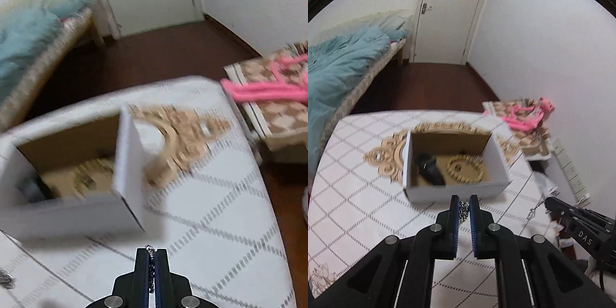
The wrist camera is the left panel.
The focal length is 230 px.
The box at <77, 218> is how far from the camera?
Approximately 21.2 cm.

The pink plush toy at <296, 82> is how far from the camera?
Approximately 71.6 cm.

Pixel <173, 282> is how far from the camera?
Approximately 8.5 cm.

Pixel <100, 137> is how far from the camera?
Approximately 29.5 cm.

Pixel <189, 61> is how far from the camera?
Approximately 147.0 cm.

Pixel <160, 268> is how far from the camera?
Approximately 9.4 cm.

